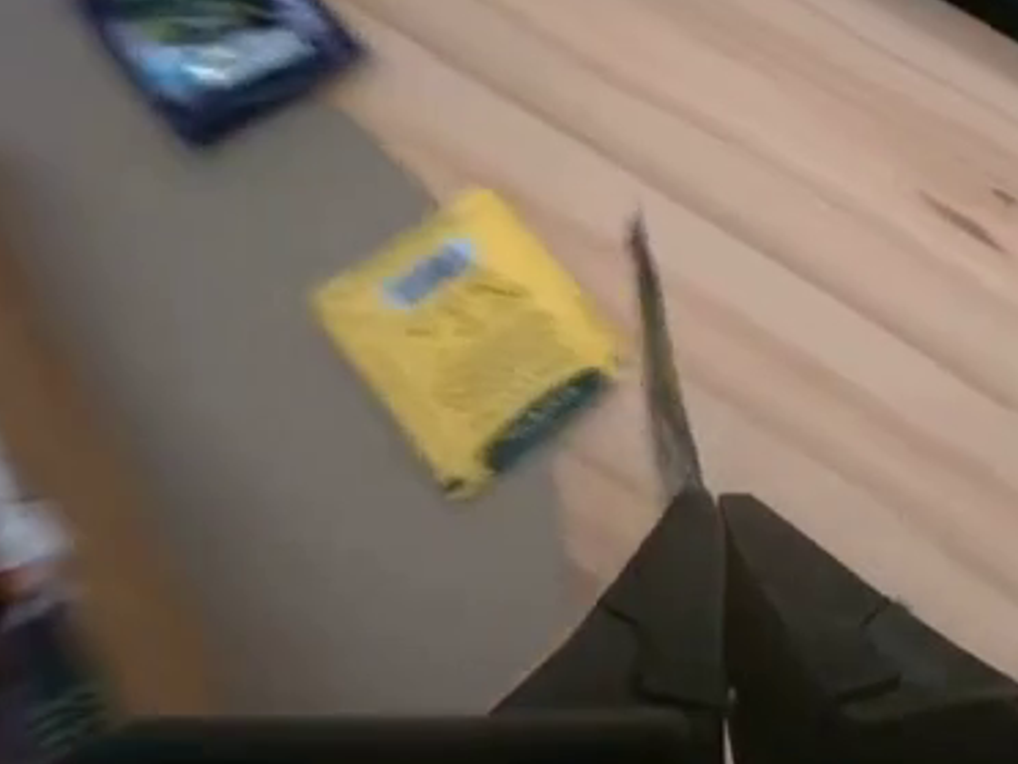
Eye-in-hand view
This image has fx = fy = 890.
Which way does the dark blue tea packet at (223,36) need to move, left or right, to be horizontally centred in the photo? right
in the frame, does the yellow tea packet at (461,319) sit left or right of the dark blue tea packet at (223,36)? right
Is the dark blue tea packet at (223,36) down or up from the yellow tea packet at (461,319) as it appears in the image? up
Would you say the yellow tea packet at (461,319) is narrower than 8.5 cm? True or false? true
